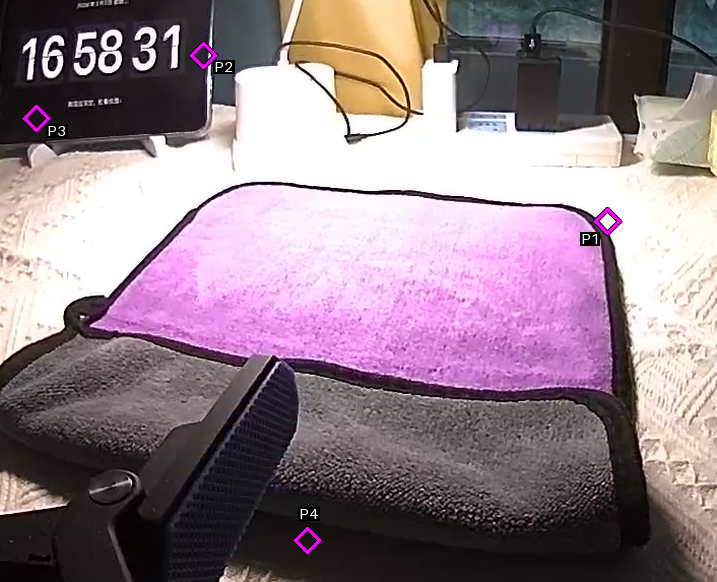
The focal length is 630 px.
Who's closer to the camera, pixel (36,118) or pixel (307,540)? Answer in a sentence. Pixel (307,540) is closest.
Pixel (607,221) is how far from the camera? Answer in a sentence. That's 41.9 cm.
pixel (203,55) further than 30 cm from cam Yes
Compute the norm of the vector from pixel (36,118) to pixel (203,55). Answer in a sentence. I get 19.2 cm.
